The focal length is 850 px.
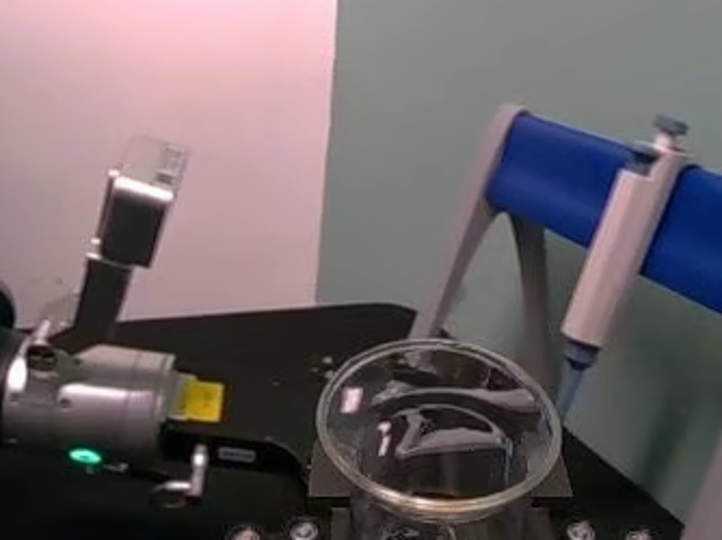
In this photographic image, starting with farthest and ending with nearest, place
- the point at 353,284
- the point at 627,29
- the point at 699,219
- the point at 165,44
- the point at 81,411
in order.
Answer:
the point at 353,284 → the point at 165,44 → the point at 627,29 → the point at 699,219 → the point at 81,411

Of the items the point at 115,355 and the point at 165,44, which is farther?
the point at 165,44

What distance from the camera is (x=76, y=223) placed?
111.2 cm

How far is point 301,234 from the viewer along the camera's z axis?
4.032 ft

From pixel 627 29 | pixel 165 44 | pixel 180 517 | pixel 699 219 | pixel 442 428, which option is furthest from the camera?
pixel 165 44

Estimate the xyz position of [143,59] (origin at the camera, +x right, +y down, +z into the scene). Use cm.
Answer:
(-27.1, -26.5, 105.8)

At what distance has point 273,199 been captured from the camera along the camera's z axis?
1.193 m

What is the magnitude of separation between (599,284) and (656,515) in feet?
0.767

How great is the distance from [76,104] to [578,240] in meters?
0.736

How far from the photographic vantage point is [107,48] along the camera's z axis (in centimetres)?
103.8

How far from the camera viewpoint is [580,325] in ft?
1.582

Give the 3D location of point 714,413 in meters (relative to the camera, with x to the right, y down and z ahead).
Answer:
(0.243, 0.098, 0.583)

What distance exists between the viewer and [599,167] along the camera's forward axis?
0.526 metres

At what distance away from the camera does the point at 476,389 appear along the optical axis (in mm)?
173

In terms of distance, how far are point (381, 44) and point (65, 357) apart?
2.293ft

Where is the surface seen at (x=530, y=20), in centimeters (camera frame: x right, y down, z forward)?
(15.2, -22.4, 74.1)

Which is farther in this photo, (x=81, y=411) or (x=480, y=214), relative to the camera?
(x=480, y=214)

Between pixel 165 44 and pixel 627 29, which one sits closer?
pixel 627 29

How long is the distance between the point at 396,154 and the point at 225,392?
58.3 centimetres

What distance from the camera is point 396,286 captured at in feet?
3.352

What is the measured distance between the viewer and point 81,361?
424 mm

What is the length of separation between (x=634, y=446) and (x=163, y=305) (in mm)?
730

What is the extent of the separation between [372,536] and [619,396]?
1.826ft
